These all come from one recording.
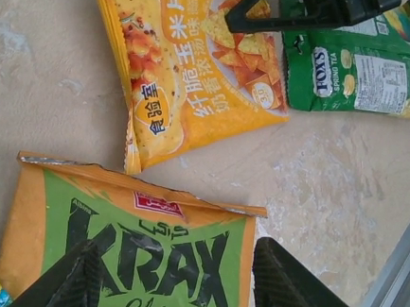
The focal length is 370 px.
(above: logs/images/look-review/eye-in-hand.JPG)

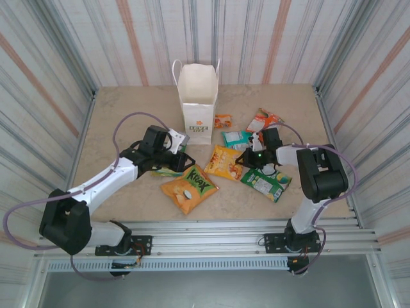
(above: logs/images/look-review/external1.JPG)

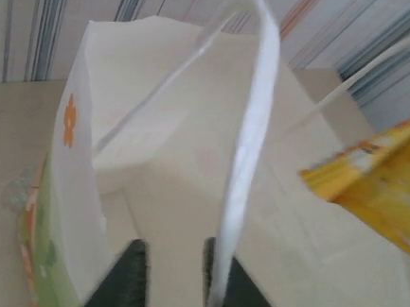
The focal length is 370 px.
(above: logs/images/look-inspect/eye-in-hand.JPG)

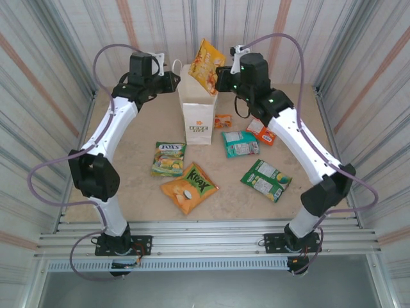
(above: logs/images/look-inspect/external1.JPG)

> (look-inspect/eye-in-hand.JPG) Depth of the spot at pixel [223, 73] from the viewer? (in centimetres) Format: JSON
{"answer_cm": 25.1}
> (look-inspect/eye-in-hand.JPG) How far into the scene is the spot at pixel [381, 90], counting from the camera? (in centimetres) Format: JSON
{"answer_cm": 77.7}
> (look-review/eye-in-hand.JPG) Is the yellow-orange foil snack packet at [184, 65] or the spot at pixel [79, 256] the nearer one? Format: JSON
{"answer": "spot at pixel [79, 256]"}
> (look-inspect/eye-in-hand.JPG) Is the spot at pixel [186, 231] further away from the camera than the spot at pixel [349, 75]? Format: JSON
{"answer": false}
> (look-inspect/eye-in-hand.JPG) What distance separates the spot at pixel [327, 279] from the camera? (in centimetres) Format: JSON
{"answer_cm": 23.0}
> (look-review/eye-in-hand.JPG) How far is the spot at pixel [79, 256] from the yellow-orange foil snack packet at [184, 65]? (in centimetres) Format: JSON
{"answer_cm": 17.8}
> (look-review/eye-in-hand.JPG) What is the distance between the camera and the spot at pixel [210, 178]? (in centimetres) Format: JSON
{"answer_cm": 26.1}
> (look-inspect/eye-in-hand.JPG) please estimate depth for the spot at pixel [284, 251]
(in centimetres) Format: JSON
{"answer_cm": 25.1}
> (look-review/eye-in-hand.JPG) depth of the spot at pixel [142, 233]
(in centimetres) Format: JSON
{"answer_cm": 19.7}
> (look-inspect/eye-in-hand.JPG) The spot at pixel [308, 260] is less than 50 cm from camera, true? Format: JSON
{"answer": true}
